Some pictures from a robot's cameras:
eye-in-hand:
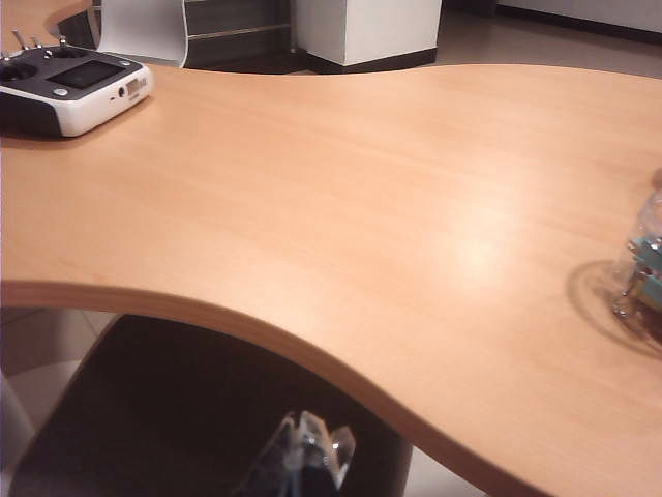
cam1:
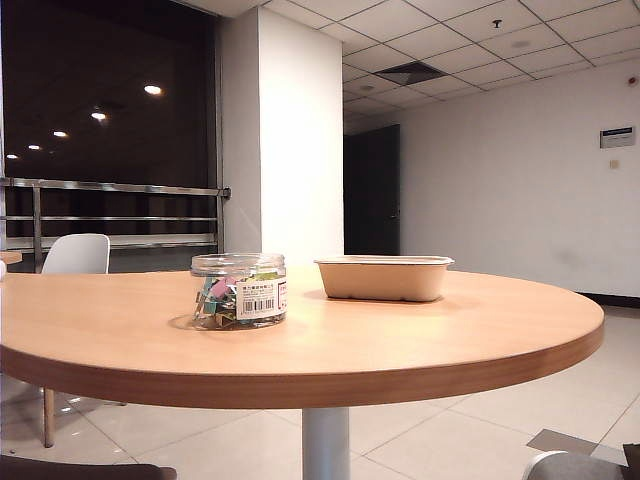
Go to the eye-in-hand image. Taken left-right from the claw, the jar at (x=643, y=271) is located 7.9 inches to the right.
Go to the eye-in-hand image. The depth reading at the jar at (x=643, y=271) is 11.8 inches.
